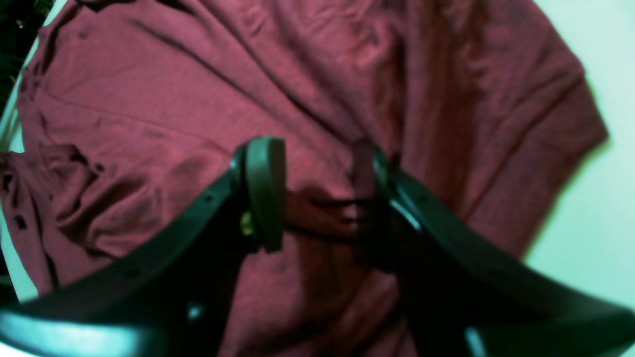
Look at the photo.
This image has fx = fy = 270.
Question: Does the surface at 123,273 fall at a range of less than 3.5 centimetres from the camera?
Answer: No.

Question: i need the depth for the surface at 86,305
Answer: Depth: 4.5 centimetres.

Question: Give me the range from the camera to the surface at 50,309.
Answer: About 4.4 centimetres from the camera.

